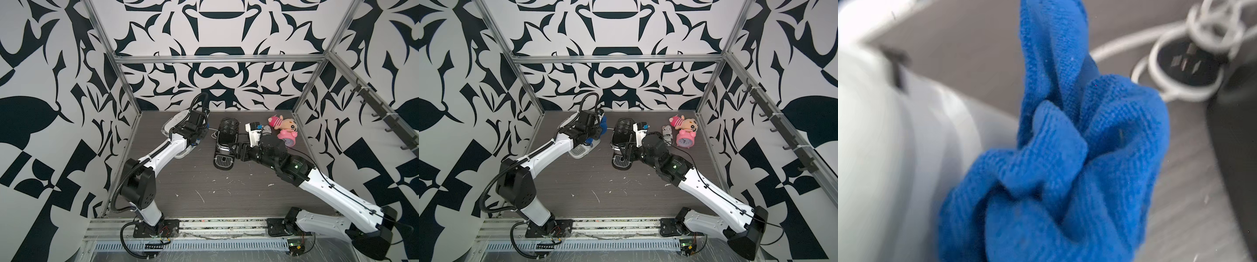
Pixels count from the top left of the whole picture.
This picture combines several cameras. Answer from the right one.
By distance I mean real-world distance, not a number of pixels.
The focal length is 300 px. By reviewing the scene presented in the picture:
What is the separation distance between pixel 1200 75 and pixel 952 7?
0.298 meters

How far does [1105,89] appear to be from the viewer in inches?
3.57

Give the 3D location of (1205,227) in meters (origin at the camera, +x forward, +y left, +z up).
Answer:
(0.254, -0.126, -0.068)

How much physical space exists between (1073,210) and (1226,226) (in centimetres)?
22.5

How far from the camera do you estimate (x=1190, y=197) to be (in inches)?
10.20

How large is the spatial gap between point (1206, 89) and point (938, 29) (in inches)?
12.14

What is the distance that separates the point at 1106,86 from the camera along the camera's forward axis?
91 millimetres

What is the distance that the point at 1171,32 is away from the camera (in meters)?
0.260

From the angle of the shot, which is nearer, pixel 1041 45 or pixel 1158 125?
pixel 1158 125

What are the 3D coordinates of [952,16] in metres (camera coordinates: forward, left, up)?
(0.364, 0.121, 0.137)

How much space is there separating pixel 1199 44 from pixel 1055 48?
200mm

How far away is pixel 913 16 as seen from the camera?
0.383 meters

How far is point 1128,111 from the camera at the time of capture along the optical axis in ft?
0.273

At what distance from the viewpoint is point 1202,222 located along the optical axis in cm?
25.5

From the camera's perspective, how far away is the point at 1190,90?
24.7 cm

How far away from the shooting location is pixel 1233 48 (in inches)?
9.62

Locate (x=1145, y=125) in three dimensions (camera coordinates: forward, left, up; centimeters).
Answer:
(8.2, -2.7, 0.2)

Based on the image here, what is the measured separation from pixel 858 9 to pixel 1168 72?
38.7 cm

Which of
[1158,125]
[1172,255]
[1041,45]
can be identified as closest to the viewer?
[1158,125]

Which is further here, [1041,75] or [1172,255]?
[1172,255]

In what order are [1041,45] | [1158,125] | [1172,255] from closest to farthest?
1. [1158,125]
2. [1041,45]
3. [1172,255]

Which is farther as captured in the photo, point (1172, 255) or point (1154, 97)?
point (1172, 255)

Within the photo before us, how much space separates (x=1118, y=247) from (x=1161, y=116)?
33mm
